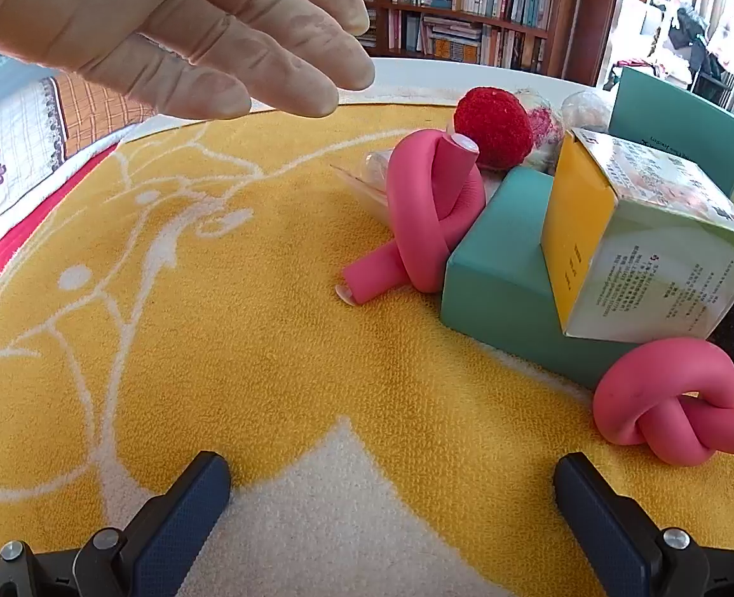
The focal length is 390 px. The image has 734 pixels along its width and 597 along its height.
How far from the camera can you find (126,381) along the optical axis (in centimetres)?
12.4

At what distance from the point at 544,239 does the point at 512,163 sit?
5.1 cm

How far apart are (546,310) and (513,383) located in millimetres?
27

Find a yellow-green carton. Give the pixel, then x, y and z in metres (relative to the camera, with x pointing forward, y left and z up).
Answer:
(646, 239), at (0.068, -0.059, 0.014)

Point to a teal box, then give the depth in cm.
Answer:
(500, 277), 10.5 cm

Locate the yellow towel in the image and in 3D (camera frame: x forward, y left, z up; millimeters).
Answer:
(258, 353), at (129, 37, -18)

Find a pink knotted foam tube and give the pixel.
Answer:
(678, 398)

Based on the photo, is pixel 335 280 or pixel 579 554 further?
pixel 335 280

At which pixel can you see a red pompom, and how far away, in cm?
[494,124], 13.4 cm

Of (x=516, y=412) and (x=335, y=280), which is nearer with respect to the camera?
(x=516, y=412)

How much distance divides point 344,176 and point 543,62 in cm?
142.8

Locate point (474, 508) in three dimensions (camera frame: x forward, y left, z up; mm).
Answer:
(91, -28, -56)

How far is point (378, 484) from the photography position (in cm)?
9.9

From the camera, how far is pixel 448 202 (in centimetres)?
12.6

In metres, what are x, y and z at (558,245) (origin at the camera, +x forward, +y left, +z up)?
(0.096, -0.051, 0.015)

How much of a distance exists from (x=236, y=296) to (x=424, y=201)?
3.19 inches

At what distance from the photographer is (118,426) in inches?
4.39

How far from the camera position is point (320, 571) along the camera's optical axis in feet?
0.270

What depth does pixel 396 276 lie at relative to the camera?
133 millimetres

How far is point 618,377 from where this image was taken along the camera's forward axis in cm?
8.9

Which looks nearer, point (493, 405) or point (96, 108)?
point (493, 405)

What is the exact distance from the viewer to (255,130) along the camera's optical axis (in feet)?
0.847
